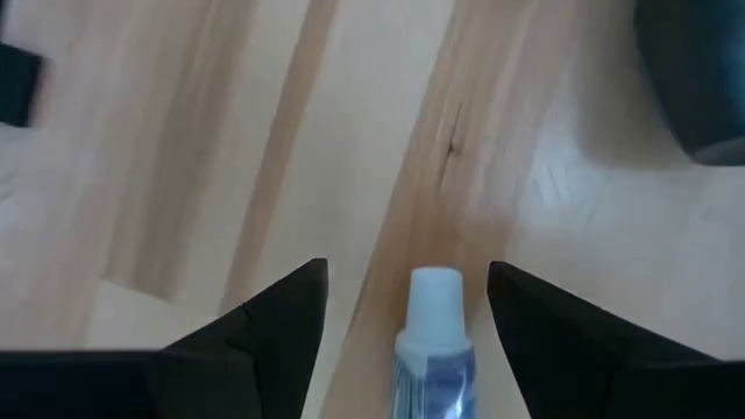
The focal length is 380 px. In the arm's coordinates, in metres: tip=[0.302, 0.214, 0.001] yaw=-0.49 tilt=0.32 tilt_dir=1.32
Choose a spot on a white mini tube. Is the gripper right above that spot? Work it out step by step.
White mini tube: pixel (434, 338)
Spot straight below the gripper: (408, 271)
Offset right in the picture ≈ 0.007 m
Offset up in the picture ≈ -0.017 m
Picture right, in the arm's axes = (cos(yaw), sin(yaw)) = (cos(-0.49), sin(-0.49)) = (0.882, -0.471)
Picture up, in the arm's axes = (-sin(yaw), cos(yaw)) = (0.471, 0.882)
Move = offset right * picture right + offset up * picture up = 0.007 * (0.882, -0.471) + (-0.017) * (0.471, 0.882) = (-0.002, -0.018) m
Goal = tip + move = (0.302, 0.214) + (-0.002, -0.018) = (0.300, 0.196) m
Distance to move = sqrt((-0.002)^2 + (-0.018)^2) = 0.018 m
Lined up (within 0.02 m)? 0.018 < 0.02, so yes
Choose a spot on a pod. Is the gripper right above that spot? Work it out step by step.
Pod: pixel (699, 80)
Spot straight below the gripper: (408, 271)
Offset right in the picture ≈ 0.069 m
Offset up in the picture ≈ 0.051 m
Picture right, in the arm's axes = (cos(yaw), sin(yaw)) = (cos(-0.49), sin(-0.49)) = (0.882, -0.471)
Picture up, in the arm's axes = (-sin(yaw), cos(yaw)) = (0.471, 0.882)
Move = offset right * picture right + offset up * picture up = 0.069 * (0.882, -0.471) + 0.051 * (0.471, 0.882) = (0.085, 0.012) m
Goal = tip + move = (0.302, 0.214) + (0.085, 0.012) = (0.387, 0.226) m
Distance to move = sqrt(0.085^2 + 0.012^2) = 0.086 m
Lined up (within 0.02 m)? 0.086 >= 0.02, so no
